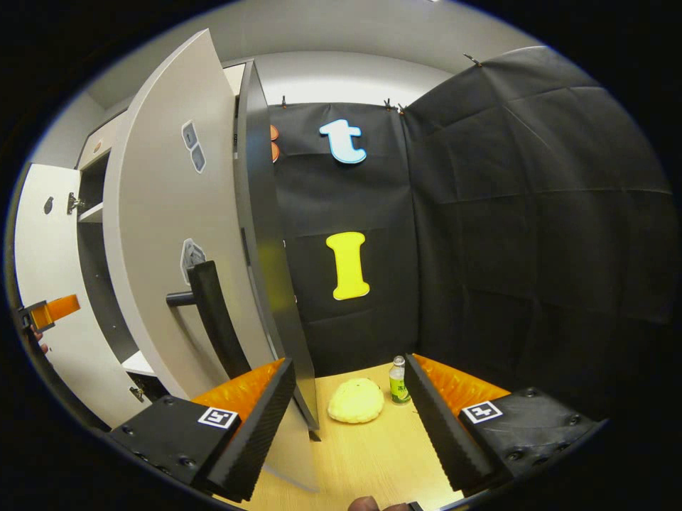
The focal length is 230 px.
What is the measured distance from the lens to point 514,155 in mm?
491

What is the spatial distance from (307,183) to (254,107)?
611 millimetres

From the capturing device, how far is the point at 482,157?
0.622 meters

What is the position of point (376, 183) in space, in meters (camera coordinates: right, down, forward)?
(0.168, -0.395, 1.039)

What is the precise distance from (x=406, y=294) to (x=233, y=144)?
103.0cm

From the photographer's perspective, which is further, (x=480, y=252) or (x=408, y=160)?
(x=408, y=160)

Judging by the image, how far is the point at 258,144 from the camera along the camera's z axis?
15.85 inches

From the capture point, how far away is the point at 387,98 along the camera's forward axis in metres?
1.078

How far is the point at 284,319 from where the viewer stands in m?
0.419

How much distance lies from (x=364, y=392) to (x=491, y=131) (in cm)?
105.3

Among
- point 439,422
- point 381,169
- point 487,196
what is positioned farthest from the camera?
point 381,169

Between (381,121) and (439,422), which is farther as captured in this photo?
(381,121)

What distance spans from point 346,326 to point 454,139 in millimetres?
1054

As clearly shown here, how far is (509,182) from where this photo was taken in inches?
21.32

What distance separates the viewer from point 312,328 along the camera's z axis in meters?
0.972

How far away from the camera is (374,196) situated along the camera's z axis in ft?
3.406

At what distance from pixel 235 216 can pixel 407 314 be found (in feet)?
3.358

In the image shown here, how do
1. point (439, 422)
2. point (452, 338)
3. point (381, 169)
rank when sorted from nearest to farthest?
point (439, 422) < point (452, 338) < point (381, 169)

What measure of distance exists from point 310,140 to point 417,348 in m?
1.353

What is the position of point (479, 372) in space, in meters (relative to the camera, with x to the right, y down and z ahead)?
(0.575, 0.552, 0.702)

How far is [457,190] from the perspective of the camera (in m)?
0.780

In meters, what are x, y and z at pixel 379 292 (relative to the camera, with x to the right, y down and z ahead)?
(0.185, 0.202, 1.062)
